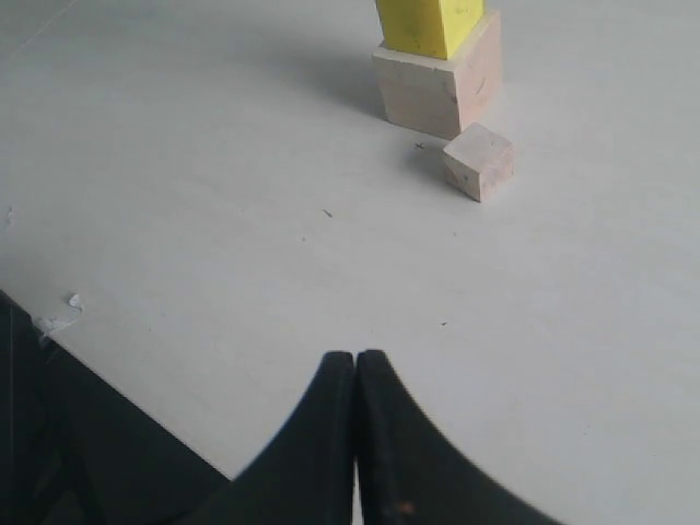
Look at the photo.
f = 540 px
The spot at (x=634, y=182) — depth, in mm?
around 417 mm

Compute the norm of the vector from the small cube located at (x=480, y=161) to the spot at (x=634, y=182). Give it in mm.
around 118 mm

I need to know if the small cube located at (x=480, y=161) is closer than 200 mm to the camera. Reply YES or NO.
NO

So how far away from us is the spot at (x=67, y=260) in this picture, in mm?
around 538 mm

